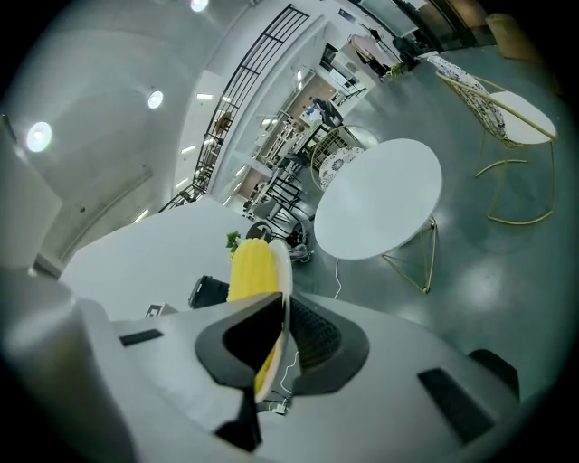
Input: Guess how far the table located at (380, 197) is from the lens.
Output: 36.5 cm.
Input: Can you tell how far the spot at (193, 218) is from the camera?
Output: 293.7 cm.
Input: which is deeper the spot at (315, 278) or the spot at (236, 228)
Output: The spot at (236, 228).
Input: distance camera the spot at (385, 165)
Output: 39.3 cm.
